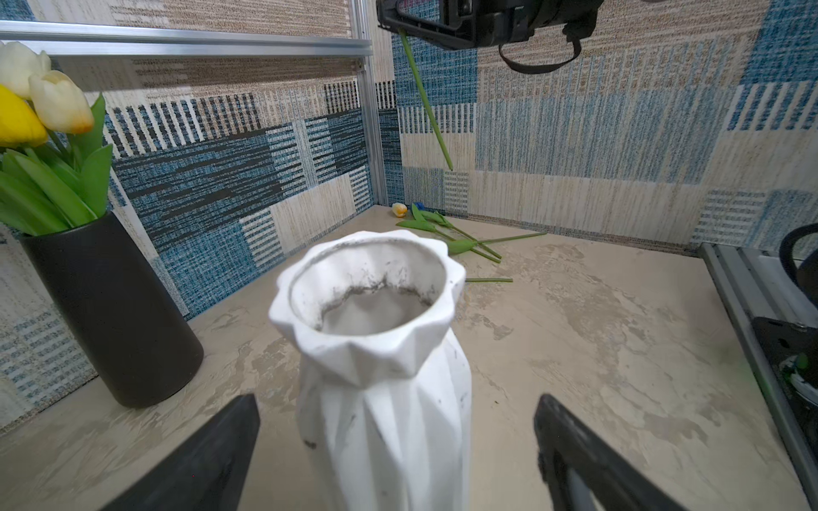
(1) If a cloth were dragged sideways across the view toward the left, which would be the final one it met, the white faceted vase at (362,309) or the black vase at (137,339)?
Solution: The black vase
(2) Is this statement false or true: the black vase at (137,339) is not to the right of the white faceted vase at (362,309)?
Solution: True
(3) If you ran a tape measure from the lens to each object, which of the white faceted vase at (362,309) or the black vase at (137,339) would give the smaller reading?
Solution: The white faceted vase
